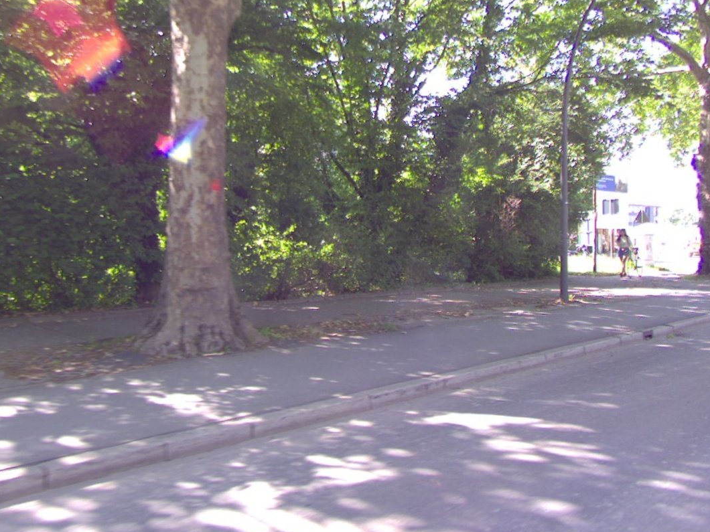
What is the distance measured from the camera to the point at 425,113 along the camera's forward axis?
17228mm

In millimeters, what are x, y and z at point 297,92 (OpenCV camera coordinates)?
(-1143, -3312, 13080)

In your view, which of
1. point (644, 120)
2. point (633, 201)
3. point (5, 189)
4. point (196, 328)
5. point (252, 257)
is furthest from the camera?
point (633, 201)

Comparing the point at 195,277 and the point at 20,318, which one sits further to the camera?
the point at 20,318

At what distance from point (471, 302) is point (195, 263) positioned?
8.28 meters

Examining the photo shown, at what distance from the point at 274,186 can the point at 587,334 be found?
6.52 meters

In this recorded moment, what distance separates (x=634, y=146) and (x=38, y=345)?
1126 inches

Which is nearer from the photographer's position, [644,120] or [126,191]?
[126,191]

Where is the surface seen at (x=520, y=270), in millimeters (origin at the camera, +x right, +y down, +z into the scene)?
(4879, 100, 21459)

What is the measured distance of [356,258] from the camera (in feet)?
52.9

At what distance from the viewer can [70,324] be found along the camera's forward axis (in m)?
9.34

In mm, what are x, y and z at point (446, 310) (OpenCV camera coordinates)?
(1618, 782, 12725)

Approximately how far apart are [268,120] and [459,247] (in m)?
8.00

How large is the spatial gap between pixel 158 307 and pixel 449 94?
12.7 metres

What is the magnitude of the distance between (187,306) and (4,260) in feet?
11.7

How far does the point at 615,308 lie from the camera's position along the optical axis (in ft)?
48.1

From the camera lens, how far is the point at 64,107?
11.0 m

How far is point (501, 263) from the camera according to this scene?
71.7ft

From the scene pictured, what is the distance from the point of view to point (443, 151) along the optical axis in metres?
18.6

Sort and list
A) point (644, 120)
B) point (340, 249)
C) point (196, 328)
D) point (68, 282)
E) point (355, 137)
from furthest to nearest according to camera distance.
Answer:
point (644, 120) > point (355, 137) > point (340, 249) > point (68, 282) > point (196, 328)

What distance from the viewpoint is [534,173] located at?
74.0ft

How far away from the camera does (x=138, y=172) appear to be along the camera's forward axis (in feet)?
35.8

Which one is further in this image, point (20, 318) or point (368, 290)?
point (368, 290)
